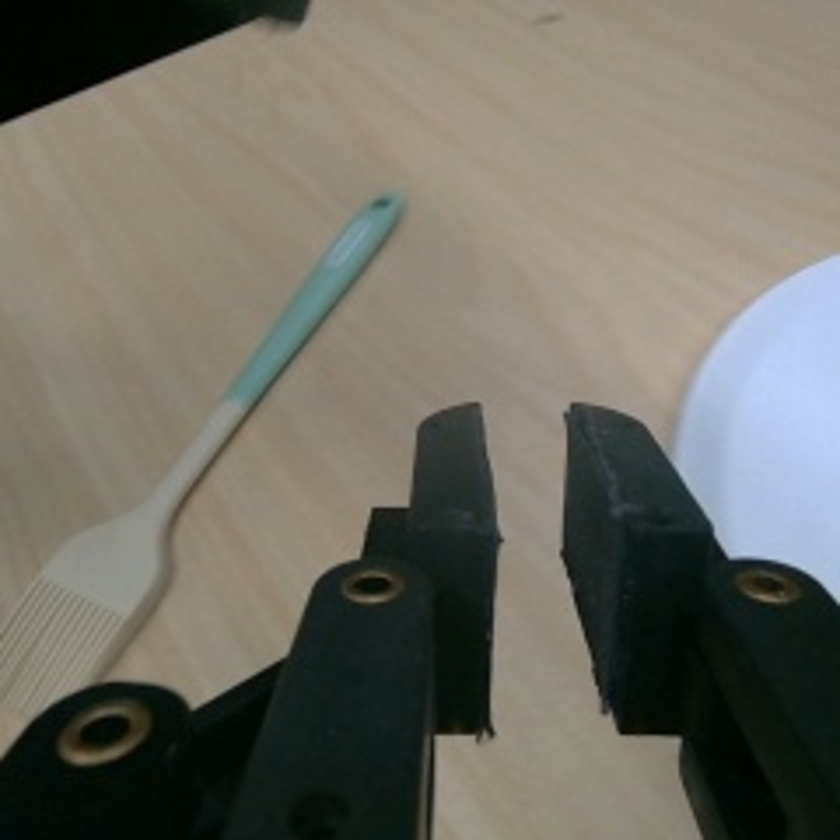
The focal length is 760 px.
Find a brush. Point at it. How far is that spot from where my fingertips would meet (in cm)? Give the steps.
Where the fingertips would meet: at (520, 463), depth ≈ 11.2 cm
Brush: at (120, 565), depth ≈ 19.8 cm
Ahead = object depth − fingertip depth = 19.8 − 11.2 = 8.6 cm
Right of the fingertips ≈ -9.8 cm
Down from the fingertips ≈ 3.2 cm
Total distance = √(ahead² + right² + down²) = √(8.6² + (-9.8)² + 3.2²) = 13.4 cm
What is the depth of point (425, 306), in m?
0.255
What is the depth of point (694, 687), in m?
0.075
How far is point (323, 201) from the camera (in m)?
0.295
